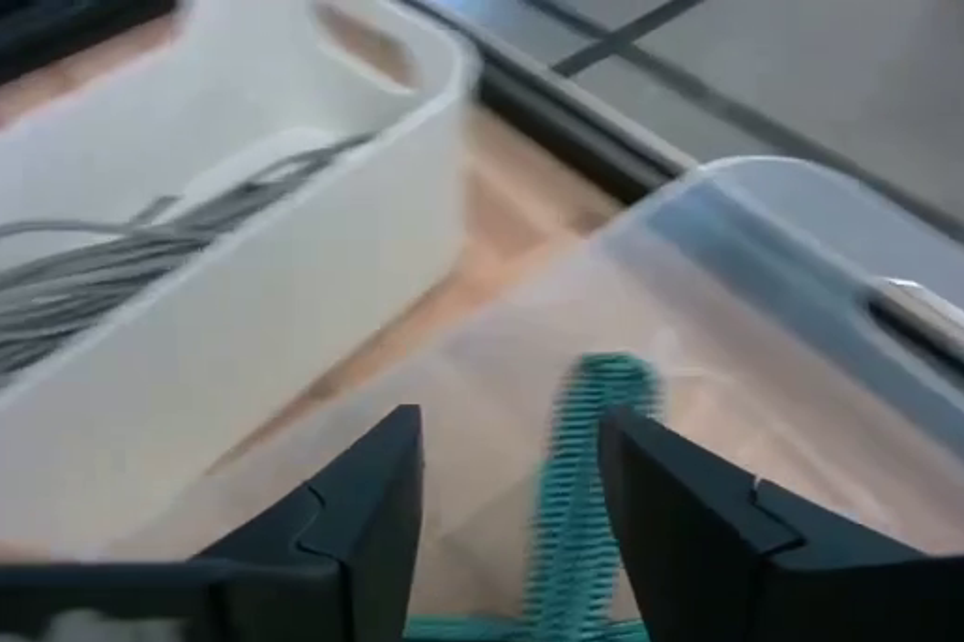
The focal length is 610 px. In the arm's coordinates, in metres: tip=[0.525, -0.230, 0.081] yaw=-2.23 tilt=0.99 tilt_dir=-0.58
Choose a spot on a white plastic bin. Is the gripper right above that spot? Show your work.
White plastic bin: at (72, 455)
Spot straight below the gripper: (535, 529)
Offset right in the image ≈ -0.108 m
Offset up in the image ≈ 0.011 m
Image right, in the arm's axes = (cos(yaw), sin(yaw)) = (cos(-2.23), sin(-2.23)) = (-0.612, -0.790)
Image up, in the arm's axes = (-sin(yaw), cos(yaw)) = (0.790, -0.612)
Move = offset right × image right + offset up × image up = -0.108 × (-0.612, -0.790) + 0.011 × (0.790, -0.612) = (0.075, 0.079) m
New position = tip + move = (0.525, -0.230) + (0.075, 0.079) = (0.600, -0.151) m
Length of the move = √(0.075² + 0.079²) = 0.109 m
Lined up (within 0.02 m)? 0.109 ≥ 0.02, so no
